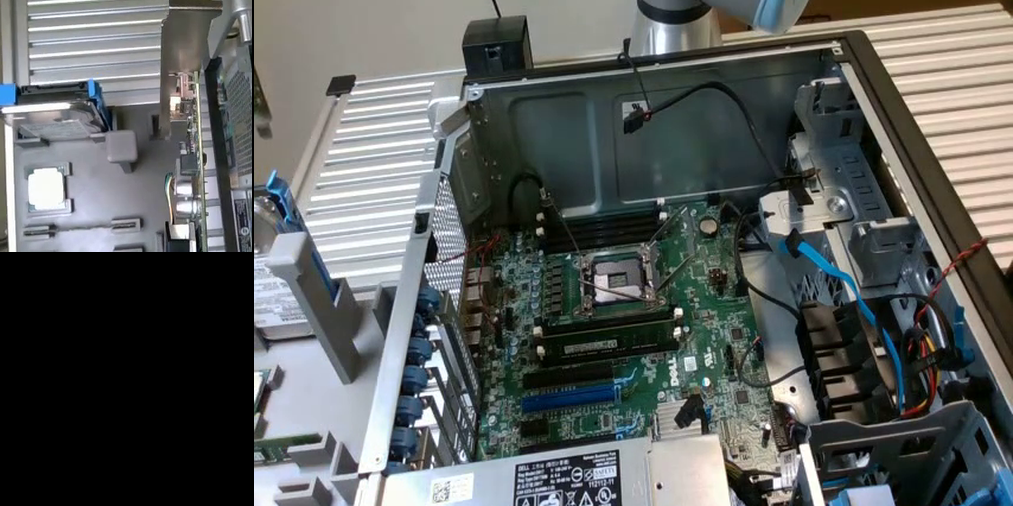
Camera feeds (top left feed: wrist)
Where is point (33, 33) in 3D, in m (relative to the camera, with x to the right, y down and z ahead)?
(-0.128, -0.128, 0.521)

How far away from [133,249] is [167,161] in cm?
12.1

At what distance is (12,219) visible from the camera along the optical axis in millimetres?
462

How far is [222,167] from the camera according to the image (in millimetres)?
445

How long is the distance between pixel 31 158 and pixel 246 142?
27.4 cm

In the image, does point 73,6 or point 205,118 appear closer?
point 205,118

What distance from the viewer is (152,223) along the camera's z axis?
44.6 cm

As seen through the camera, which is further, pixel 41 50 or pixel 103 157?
pixel 41 50

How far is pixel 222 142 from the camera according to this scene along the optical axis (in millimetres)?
450

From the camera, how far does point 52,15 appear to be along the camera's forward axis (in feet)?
1.728

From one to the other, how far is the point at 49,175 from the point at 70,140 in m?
0.054

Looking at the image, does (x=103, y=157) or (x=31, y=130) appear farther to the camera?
(x=103, y=157)

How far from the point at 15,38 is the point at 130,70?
0.170m

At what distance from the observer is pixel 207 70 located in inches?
18.66

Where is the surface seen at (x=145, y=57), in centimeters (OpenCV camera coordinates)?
(2.8, -9.5, 50.2)

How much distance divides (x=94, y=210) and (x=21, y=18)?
28.9 cm

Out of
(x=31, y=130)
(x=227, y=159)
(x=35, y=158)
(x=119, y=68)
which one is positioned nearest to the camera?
(x=31, y=130)

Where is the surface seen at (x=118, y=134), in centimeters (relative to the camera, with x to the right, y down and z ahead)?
(-0.6, 0.9, 33.3)

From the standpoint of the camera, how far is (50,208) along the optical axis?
17.79 inches

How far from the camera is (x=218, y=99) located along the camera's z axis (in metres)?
0.456

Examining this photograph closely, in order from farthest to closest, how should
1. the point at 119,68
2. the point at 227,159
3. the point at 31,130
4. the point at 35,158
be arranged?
the point at 119,68 > the point at 35,158 > the point at 227,159 > the point at 31,130

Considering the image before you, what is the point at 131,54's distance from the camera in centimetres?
50.4

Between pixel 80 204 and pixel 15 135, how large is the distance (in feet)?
0.384
